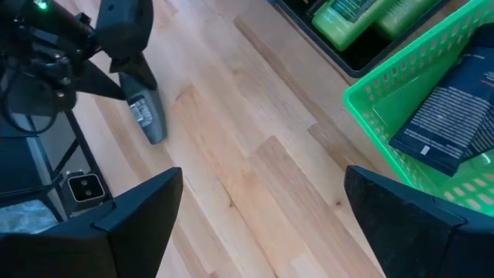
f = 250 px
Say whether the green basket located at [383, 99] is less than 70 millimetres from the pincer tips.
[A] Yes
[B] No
B
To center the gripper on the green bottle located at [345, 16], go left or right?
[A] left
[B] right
B
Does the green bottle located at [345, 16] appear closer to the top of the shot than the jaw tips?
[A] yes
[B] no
A
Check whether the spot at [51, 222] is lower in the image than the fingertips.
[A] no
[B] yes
B
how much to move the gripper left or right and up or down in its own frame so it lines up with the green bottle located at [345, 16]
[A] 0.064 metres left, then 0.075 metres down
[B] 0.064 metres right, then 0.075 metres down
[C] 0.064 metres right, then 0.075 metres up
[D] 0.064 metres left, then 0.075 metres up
C
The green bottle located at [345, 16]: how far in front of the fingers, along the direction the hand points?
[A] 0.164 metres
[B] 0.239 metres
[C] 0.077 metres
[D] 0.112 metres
D
